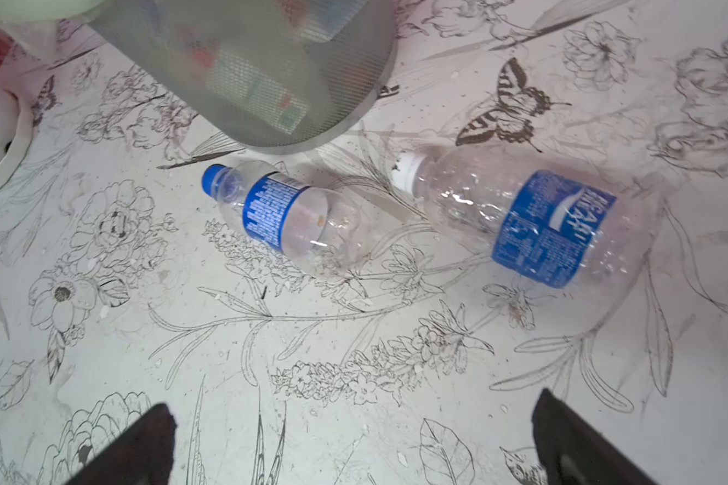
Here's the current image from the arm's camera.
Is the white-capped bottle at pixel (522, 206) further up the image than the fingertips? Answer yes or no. Yes.
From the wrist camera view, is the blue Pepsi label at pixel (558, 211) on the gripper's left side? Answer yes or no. No.
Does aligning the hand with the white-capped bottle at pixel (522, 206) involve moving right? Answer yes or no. Yes.
